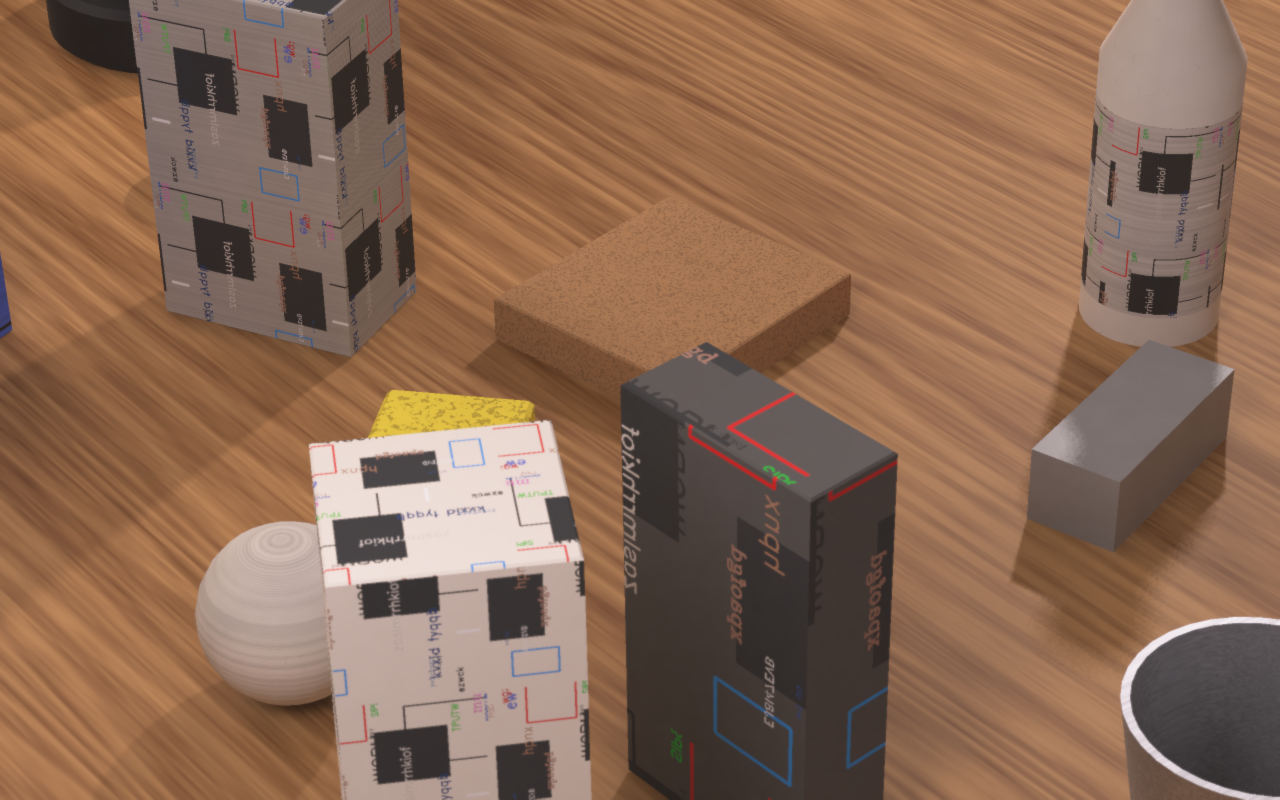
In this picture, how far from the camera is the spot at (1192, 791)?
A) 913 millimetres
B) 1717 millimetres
A
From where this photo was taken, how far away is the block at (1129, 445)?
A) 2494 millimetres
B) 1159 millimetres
B
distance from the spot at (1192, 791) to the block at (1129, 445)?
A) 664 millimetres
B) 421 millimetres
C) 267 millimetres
C
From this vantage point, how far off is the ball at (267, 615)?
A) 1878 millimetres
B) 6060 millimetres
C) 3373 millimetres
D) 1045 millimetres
D
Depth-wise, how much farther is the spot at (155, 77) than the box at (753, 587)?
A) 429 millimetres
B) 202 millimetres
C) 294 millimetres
C
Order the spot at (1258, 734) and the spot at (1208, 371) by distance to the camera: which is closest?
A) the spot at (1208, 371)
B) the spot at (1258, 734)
B
